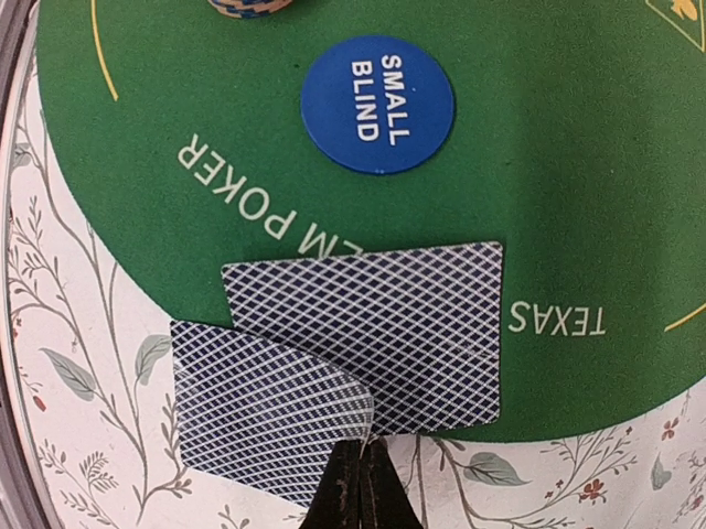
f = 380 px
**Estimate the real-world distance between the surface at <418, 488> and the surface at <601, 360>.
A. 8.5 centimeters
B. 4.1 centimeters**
A

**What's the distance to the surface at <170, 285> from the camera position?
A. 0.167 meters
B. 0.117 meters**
B

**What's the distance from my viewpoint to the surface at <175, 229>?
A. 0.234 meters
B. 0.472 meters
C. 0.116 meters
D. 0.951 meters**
C

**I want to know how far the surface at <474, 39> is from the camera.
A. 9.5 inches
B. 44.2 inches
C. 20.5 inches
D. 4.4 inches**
D

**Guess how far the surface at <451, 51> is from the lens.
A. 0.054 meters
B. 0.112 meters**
B

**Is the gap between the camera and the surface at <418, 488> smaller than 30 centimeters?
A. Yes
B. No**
A

